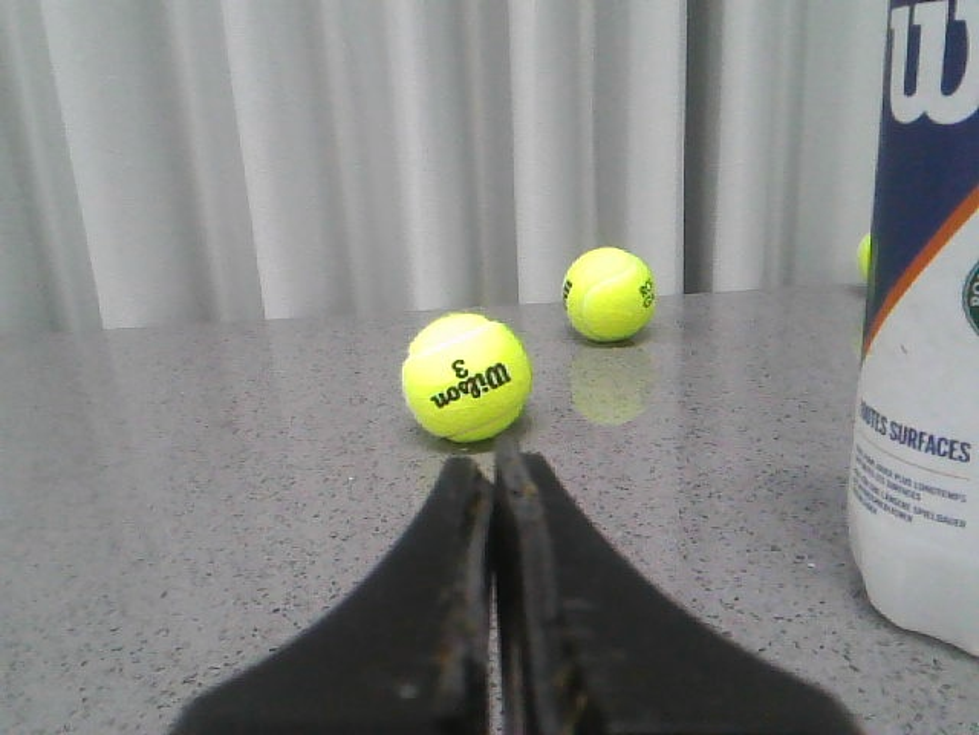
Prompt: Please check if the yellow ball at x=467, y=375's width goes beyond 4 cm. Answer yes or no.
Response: yes

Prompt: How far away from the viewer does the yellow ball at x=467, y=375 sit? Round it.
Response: 37 cm

